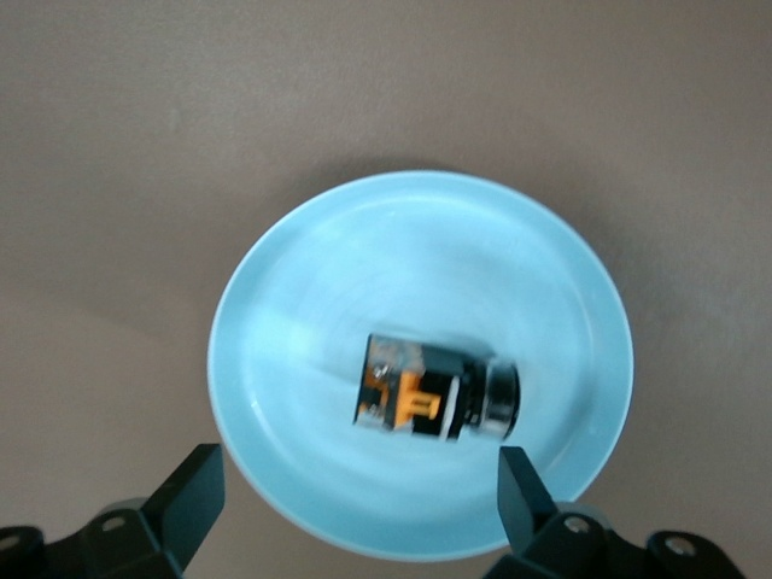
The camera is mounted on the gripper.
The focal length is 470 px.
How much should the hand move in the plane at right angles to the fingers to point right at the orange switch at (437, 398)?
1.2 inches to the right; 0.7 inches up
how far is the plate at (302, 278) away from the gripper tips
3.4 inches
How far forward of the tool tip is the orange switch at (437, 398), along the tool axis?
1.1 inches
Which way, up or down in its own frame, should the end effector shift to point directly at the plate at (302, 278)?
up
